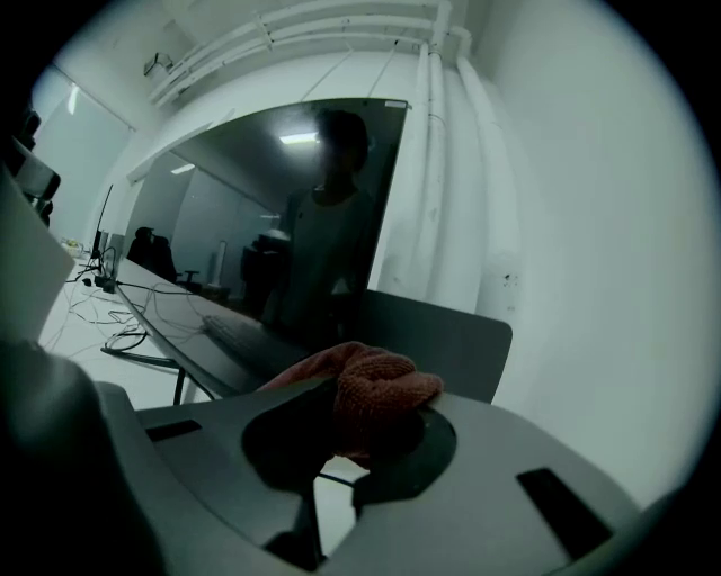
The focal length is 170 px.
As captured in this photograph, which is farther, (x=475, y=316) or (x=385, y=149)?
(x=475, y=316)

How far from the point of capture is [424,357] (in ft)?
0.67

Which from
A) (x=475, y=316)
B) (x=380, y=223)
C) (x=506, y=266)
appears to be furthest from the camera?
(x=506, y=266)

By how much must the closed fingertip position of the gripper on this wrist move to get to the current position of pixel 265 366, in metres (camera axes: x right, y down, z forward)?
(-0.068, 0.008, 0.014)

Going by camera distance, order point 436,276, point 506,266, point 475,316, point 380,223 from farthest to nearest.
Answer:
point 436,276 → point 506,266 → point 475,316 → point 380,223

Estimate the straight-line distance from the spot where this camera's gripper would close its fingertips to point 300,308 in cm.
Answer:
5.5

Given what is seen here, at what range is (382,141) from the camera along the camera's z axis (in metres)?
0.12

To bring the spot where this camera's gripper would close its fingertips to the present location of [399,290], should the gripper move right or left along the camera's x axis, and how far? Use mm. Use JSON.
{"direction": "right", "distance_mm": 70}

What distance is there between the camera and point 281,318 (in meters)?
0.12

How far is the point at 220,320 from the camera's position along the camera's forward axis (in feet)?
0.42

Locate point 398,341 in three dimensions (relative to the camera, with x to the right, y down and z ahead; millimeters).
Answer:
(51, 65, 209)

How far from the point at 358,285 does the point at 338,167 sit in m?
0.10

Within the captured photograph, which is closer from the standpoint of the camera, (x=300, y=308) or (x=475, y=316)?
(x=300, y=308)

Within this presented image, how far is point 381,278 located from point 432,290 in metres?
0.17

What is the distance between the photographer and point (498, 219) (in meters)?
0.27

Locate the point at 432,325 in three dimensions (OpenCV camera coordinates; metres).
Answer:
(0.094, 0.045, 0.205)

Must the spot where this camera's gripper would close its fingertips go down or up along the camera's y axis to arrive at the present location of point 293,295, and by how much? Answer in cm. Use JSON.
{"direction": "up", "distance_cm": 4.9}

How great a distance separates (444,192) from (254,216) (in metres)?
0.45

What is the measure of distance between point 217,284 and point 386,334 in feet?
0.64

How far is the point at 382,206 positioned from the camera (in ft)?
0.39

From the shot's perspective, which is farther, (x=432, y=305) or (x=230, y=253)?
(x=432, y=305)

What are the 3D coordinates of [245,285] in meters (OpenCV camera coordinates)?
(-0.097, -0.005, 0.130)

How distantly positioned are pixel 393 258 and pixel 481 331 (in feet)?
0.55

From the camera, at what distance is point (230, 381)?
4.84 inches

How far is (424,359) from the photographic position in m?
0.20

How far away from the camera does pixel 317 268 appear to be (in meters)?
0.12

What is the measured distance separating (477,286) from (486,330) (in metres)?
0.16
